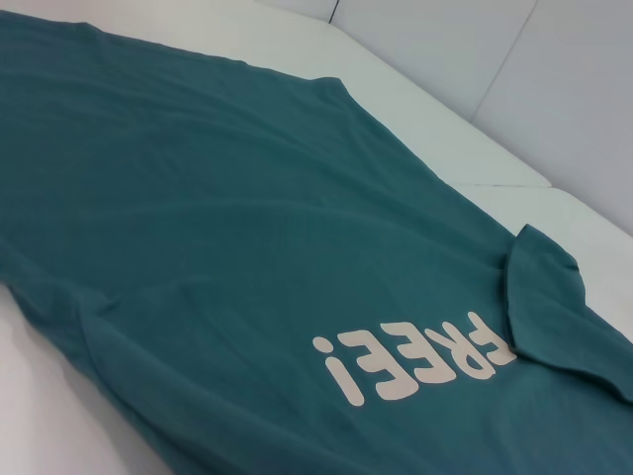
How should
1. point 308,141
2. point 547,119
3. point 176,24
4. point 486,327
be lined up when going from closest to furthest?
point 486,327, point 308,141, point 176,24, point 547,119

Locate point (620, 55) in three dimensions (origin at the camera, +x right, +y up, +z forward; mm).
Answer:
(436, 261, 854)

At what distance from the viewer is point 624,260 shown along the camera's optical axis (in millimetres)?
735

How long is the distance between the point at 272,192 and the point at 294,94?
276 millimetres

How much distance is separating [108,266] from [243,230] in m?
0.115

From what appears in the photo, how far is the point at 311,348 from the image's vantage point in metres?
0.351

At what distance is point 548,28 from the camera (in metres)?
0.926

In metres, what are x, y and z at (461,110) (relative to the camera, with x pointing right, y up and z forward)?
(0.259, 0.226, 1.040)

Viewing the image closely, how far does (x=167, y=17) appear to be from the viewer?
80.4 cm

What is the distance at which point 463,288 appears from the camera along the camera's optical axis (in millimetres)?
493

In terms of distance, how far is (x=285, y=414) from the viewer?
30.0 cm

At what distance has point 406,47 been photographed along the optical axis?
111.3 cm

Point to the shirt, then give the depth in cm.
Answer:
(247,219), 44.5 cm

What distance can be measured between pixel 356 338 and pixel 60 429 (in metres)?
0.184

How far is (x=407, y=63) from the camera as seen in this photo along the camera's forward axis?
1111 mm

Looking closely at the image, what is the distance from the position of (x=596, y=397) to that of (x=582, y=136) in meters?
0.566

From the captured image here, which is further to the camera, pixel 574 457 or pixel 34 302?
pixel 574 457

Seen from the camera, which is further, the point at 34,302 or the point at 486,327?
the point at 486,327
